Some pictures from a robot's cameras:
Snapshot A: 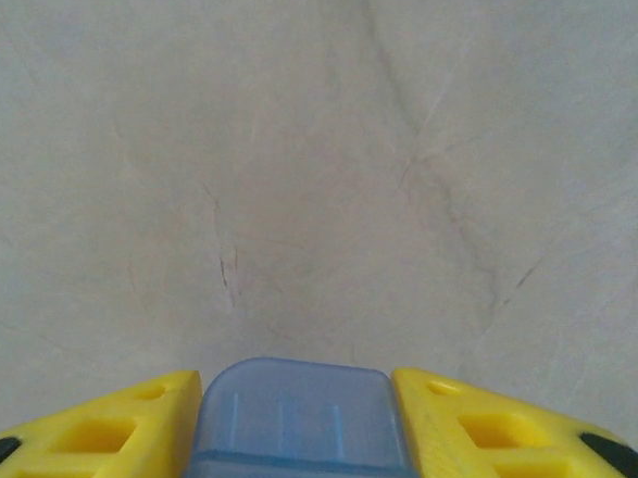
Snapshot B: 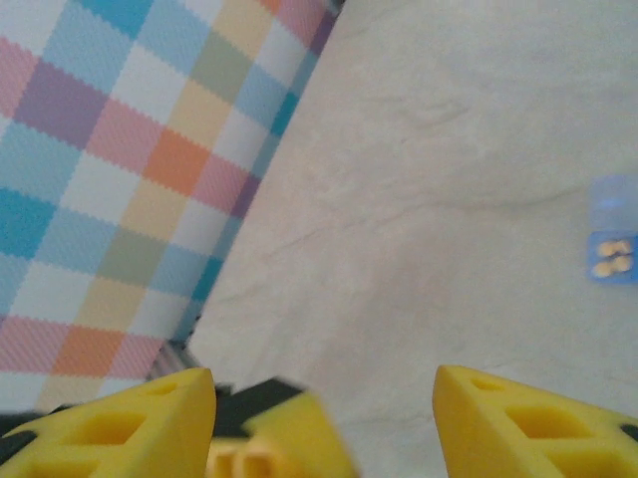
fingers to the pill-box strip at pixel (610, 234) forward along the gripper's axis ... 21.4 cm.
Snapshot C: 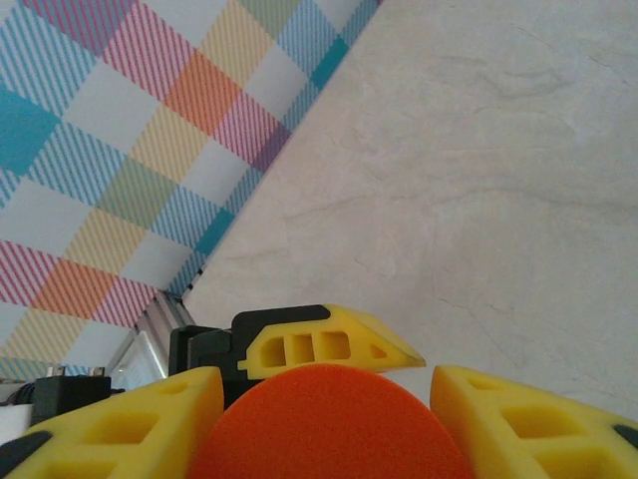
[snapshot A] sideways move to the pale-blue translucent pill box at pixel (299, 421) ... 0.1 cm to the right.
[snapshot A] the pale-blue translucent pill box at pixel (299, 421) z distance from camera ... 7.5 cm.
